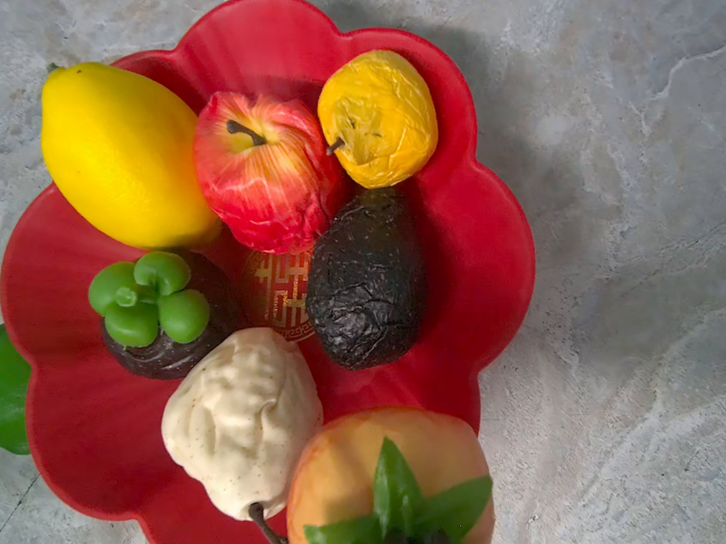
Question: Give me the width of the wrinkled yellow-orange fruit seen at (374,99), please. Use inches. Digits only.
Answer: 1.7

Question: Width across the dark crinkled avocado seen at (366,295), please. Use inches. Digits only.
Answer: 2.1

Question: Distance of the red apple seen at (270,178) relative to the wrinkled yellow-orange fruit seen at (374,99)? Use inches. Digits only.
Answer: 2.1

Question: How far away from the viewer does the dark crinkled avocado seen at (366,295) sit? Use inches. Digits only.
Answer: 7.0

